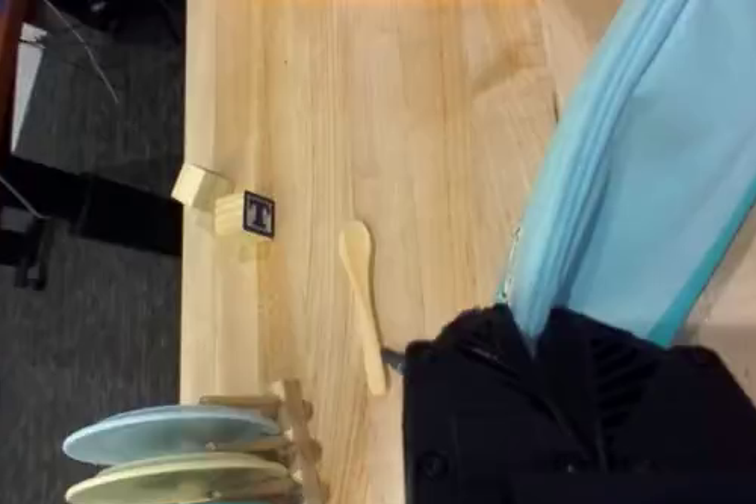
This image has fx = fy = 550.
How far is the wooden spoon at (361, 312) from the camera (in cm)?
34.7
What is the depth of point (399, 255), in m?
0.336
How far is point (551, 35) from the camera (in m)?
0.304
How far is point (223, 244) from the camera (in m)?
0.428
